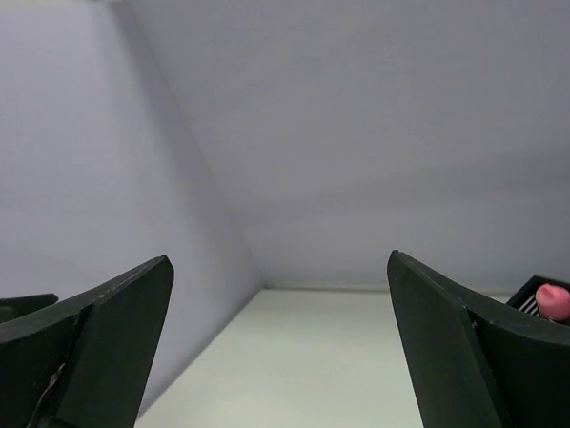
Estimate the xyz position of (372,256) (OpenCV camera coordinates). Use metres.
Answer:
(0.229, 0.112, 0.984)

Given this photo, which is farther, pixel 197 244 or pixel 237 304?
pixel 237 304

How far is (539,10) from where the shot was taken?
1.814 feet

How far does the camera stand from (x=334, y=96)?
80.6 centimetres

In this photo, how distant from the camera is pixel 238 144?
1024mm

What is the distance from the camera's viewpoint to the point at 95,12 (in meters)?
0.885

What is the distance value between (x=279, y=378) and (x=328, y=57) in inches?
26.53

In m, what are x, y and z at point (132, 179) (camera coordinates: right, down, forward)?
(-0.374, -0.084, 0.927)

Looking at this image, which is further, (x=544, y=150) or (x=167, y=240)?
(x=167, y=240)

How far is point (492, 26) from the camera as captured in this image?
595 millimetres

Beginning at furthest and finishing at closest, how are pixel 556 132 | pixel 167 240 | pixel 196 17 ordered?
1. pixel 167 240
2. pixel 196 17
3. pixel 556 132

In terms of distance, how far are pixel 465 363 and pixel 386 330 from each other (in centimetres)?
76.7

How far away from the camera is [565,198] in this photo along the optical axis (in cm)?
66.1

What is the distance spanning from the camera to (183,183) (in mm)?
1037

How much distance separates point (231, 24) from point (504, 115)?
603mm

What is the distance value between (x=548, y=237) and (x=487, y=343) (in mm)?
792

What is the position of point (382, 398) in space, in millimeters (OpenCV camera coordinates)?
(170, 322, 649)

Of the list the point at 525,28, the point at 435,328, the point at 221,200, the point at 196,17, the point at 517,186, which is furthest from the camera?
the point at 221,200

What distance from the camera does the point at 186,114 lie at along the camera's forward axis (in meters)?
1.068

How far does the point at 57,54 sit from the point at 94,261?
459 millimetres

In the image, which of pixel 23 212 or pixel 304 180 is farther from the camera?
pixel 304 180

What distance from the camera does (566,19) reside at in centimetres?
54.1

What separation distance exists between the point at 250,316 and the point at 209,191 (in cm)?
37.6
